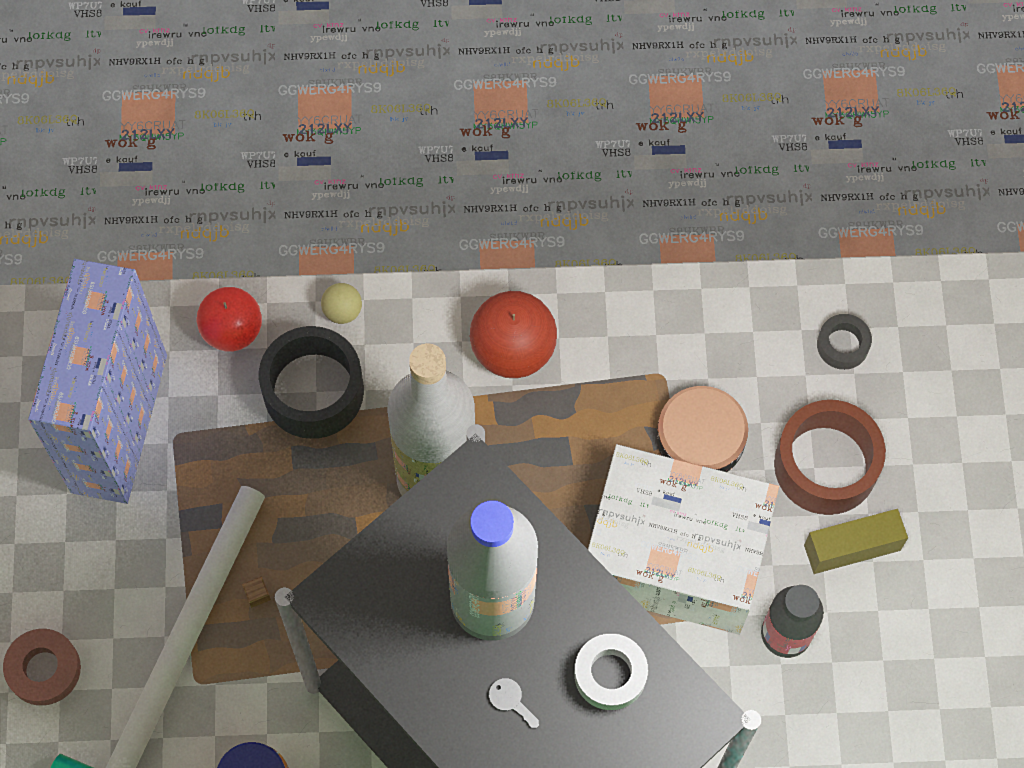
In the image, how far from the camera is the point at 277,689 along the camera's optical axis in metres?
2.03

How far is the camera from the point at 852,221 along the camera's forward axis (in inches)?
122.45

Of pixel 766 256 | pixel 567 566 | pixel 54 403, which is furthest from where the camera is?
pixel 766 256

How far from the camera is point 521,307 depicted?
2089 millimetres

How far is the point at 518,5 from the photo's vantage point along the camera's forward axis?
3.23 meters

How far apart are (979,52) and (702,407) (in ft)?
4.31

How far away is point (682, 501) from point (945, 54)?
141.3 centimetres

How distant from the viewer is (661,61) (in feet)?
10.49

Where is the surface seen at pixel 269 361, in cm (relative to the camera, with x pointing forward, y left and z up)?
(209.7, 22.9, 2.1)

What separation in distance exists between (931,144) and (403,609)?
1649 millimetres

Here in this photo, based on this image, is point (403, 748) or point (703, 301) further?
point (703, 301)

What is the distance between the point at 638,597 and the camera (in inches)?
79.90

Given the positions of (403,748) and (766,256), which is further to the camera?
(766,256)

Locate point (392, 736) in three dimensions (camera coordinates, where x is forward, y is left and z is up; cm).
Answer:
(200.5, 10.8, -31.9)

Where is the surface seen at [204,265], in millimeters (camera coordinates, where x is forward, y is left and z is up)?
(3079, 427, 164)

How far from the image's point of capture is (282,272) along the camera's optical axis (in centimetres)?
307.6

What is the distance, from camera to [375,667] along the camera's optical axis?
172.8cm

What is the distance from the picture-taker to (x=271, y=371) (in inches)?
82.84

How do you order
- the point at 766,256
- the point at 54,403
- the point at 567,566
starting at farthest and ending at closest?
the point at 766,256
the point at 54,403
the point at 567,566

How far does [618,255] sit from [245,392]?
3.449 feet

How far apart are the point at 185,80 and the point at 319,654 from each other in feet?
4.45

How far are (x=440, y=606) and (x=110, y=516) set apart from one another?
47.5cm
